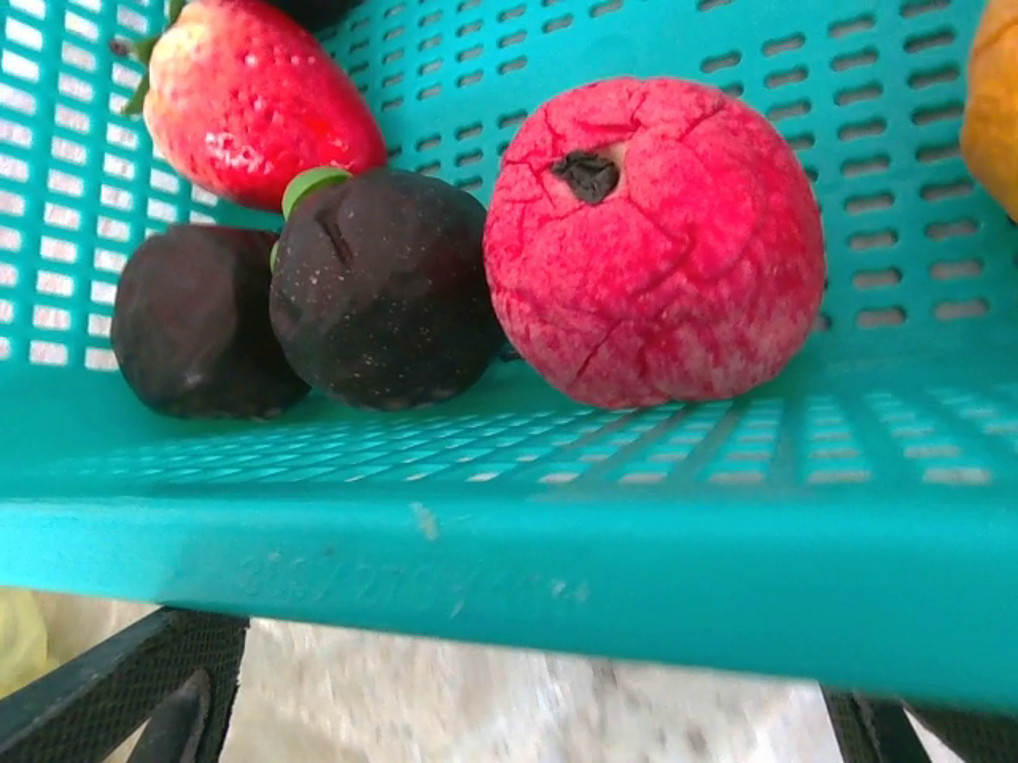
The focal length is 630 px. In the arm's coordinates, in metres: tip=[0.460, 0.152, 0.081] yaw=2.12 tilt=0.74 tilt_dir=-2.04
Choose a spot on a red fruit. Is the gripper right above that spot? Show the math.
Red fruit: at (654, 239)
Where the gripper would land: (528, 609)
Error right in the picture ≈ 0.018 m
Error up in the picture ≈ 0.060 m
Picture right, in the arm's axes = (cos(yaw), sin(yaw)) = (cos(2.12), sin(2.12)) = (-0.522, 0.853)
Picture up, in the arm's axes = (-sin(yaw), cos(yaw)) = (-0.853, -0.522)
Move = error right · picture right + error up · picture up = 0.018 · (-0.522, 0.853) + 0.060 · (-0.853, -0.522) = (-0.061, -0.016) m
Goal = tip + move = (0.460, 0.152) + (-0.061, -0.016) = (0.399, 0.136) m
Length of the move = √((-0.061)² + (-0.016)²) = 0.063 m
Lined up (within 0.02 m)? 0.063 ≥ 0.02, so no
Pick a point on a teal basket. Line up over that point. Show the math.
Teal basket: at (477, 573)
Where the gripper would land: (528, 609)
Error right in the picture ≈ 0.011 m (measured in the arm's xy plane; from this camera angle, the point appears left of the landing spot)
Error up in the picture ≈ 0.011 m
Picture right, in the arm's axes = (cos(yaw), sin(yaw)) = (cos(2.12), sin(2.12)) = (-0.522, 0.853)
Picture up, in the arm's axes = (-sin(yaw), cos(yaw)) = (-0.853, -0.522)
Move = error right · picture right + error up · picture up = 0.011 · (-0.522, 0.853) + 0.011 · (-0.853, -0.522) = (-0.015, 0.004) m
Goal = tip + move = (0.460, 0.152) + (-0.015, 0.004) = (0.445, 0.156) m
Length of the move = √((-0.015)² + 0.004²) = 0.016 m
Lined up already (within 0.02 m)? 0.016 < 0.02, so yes
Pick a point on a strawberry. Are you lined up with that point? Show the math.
Strawberry: at (255, 96)
Where the gripper would land: (528, 609)
Error right in the picture ≈ -0.096 m
Error up in the picture ≈ 0.129 m
Picture right, in the arm's axes = (cos(yaw), sin(yaw)) = (cos(2.12), sin(2.12)) = (-0.522, 0.853)
Picture up, in the arm's axes = (-sin(yaw), cos(yaw)) = (-0.853, -0.522)
Move = error right · picture right + error up · picture up = -0.096 · (-0.522, 0.853) + 0.129 · (-0.853, -0.522) = (-0.060, -0.149) m
Goal = tip + move = (0.460, 0.152) + (-0.060, -0.149) = (0.400, 0.003) m
Length of the move = √((-0.060)² + (-0.149)²) = 0.161 m
Lined up (within 0.02 m)? 0.161 ≥ 0.02, so no
